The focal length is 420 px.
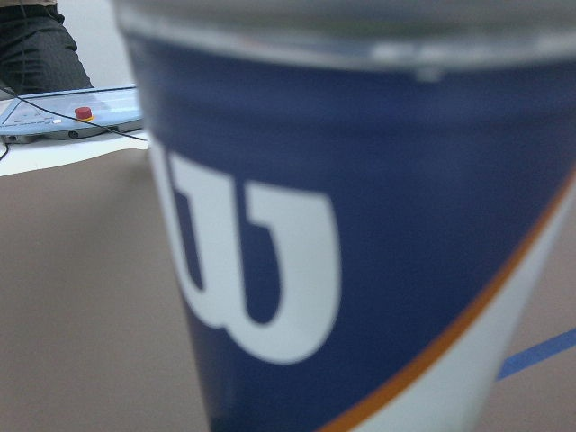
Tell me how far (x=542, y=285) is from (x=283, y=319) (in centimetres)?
24.4

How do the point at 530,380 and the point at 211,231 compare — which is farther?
the point at 530,380

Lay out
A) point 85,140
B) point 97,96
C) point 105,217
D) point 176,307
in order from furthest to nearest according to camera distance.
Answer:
1. point 97,96
2. point 85,140
3. point 105,217
4. point 176,307

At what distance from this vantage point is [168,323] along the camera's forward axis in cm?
28.1

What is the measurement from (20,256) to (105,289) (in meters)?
0.09

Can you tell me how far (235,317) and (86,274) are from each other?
219 millimetres

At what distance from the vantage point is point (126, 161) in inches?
18.83

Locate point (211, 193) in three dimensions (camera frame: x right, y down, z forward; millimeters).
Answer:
(-31, -10, 171)

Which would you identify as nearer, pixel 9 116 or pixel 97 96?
pixel 9 116

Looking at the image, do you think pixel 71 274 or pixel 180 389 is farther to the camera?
pixel 71 274

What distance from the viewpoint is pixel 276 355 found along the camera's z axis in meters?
0.15

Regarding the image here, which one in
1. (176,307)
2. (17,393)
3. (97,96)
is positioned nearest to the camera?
(17,393)

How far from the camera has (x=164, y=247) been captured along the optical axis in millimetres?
348

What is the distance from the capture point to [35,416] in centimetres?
22.8

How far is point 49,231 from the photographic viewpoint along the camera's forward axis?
0.37m

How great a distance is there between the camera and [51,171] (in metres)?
0.46

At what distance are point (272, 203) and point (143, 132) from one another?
28.81 inches

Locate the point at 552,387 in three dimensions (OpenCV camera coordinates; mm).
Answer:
(150, 96, 236)

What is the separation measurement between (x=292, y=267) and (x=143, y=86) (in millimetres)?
172

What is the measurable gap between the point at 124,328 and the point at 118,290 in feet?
0.13

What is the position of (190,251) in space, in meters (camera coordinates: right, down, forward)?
(-0.042, 0.015, 0.180)

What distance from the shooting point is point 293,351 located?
14.6cm

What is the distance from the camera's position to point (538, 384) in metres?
0.24
